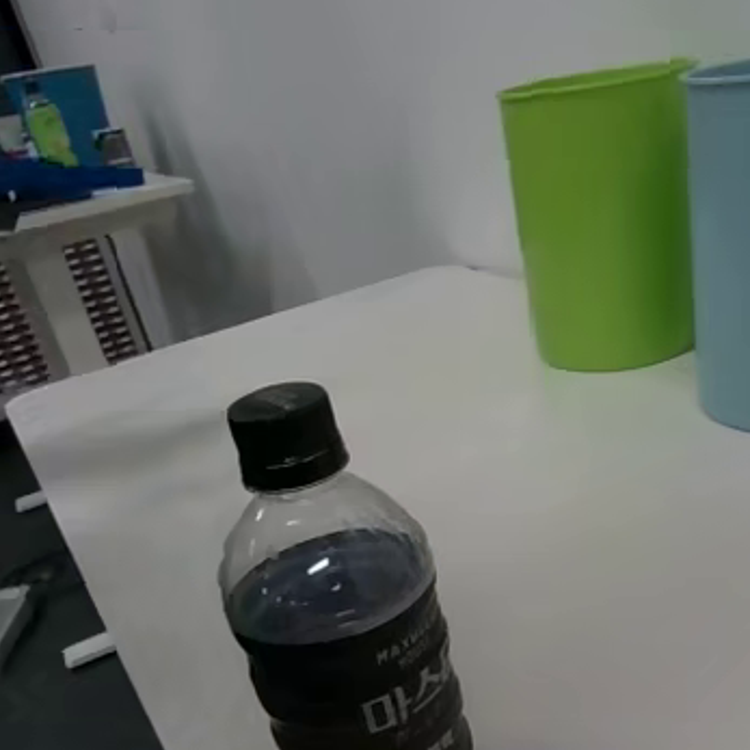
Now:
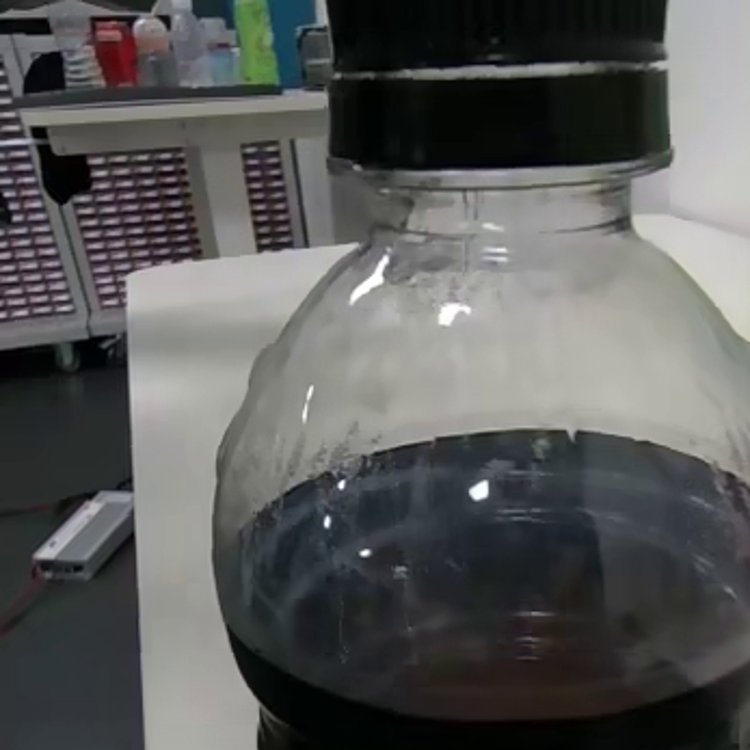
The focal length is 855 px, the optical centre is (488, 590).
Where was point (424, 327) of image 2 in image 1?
[283, 528]
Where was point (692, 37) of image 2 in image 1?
[441, 121]
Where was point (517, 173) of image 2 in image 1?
[301, 483]
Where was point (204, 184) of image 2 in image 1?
[33, 290]
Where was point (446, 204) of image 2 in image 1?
[282, 493]
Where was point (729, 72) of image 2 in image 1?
[475, 148]
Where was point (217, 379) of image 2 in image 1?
[119, 488]
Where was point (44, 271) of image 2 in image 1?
out of view
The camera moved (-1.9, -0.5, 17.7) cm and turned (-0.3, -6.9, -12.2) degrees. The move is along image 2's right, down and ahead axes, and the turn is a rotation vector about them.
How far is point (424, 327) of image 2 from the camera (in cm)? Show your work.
Same point in image 1: (283, 528)
Lens distortion: small
Without the rotation = (283, 528) rotated by (0.3, 6.9, 12.2) degrees = (406, 494)
Parallax in y = 494 - 327 = 167 px
Pixels from centre = 494 - 590 = -96 px
Depth = (focal length × move down - pixels from centre × move ahead) / parallax = (855 × (-0.5) - (-96) × 17.7) / 167 = (-427.5 - (-1699.2)) / 167 = 1271.7 / 167 = 7.6 cm
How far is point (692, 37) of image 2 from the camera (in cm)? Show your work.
Same point in image 1: (441, 121)
Lens distortion: too large to triangulate
Estimated depth ≈ 88.0 cm
